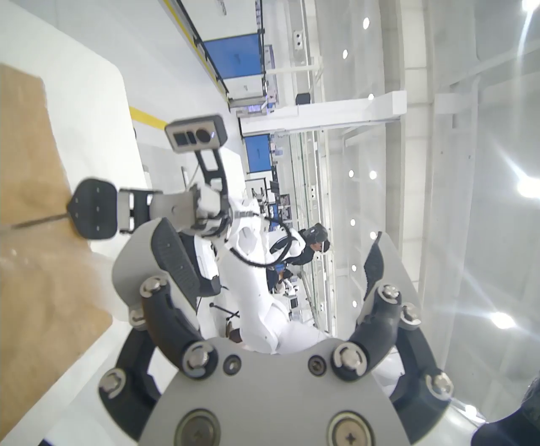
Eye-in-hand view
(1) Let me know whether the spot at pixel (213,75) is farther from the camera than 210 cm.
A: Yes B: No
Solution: A
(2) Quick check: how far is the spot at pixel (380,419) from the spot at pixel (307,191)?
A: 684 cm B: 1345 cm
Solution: A
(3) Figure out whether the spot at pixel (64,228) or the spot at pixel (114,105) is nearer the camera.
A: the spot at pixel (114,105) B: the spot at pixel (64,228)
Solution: B
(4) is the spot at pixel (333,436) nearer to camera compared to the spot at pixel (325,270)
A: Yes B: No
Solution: A
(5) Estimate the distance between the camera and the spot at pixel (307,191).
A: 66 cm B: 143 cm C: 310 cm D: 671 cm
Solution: D
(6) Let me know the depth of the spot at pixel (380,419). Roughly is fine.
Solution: 5 cm.
